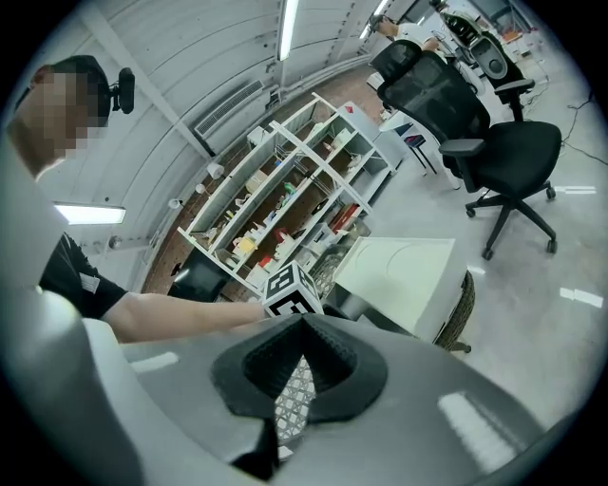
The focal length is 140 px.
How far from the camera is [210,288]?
74.46 inches

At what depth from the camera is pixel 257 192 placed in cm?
176.0

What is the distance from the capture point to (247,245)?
1.715m

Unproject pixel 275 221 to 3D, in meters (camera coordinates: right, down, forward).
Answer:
(-0.377, -0.289, 1.872)

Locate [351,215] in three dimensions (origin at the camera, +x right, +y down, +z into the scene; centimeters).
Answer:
(70.4, -41.5, 209.0)

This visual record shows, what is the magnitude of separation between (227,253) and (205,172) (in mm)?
1491

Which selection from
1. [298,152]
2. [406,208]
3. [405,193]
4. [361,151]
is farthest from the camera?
[361,151]

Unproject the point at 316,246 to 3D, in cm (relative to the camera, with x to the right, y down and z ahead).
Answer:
(16.8, 4.0, 193.1)

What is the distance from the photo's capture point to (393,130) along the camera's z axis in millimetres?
1264

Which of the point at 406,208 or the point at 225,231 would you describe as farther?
the point at 225,231

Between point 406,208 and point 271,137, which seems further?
point 271,137

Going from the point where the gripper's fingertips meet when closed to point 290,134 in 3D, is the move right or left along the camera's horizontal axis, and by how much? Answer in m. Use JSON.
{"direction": "left", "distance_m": 0.193}

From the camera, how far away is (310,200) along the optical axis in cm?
251.2

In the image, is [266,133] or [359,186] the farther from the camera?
[359,186]

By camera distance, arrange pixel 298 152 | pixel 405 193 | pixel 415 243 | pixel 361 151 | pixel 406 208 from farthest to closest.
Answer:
pixel 361 151 > pixel 298 152 > pixel 405 193 > pixel 406 208 > pixel 415 243

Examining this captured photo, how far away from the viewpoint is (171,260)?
6.950ft

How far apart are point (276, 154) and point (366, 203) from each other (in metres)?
1.760

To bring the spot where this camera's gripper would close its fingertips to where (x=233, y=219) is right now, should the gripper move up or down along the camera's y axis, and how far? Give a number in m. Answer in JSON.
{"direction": "up", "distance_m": 0.358}

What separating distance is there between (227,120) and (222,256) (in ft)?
7.039

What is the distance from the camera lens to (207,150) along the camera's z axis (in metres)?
1.909

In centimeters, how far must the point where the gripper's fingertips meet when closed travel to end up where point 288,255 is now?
180.1

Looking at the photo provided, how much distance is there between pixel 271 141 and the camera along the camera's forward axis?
6.081 ft

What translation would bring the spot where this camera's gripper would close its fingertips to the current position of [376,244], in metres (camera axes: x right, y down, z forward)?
(0.172, -0.051, 0.202)

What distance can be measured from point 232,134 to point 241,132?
0.794ft

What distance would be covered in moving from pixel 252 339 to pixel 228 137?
9.431ft

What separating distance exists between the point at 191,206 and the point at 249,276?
1.741 metres

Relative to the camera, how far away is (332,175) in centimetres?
191.9
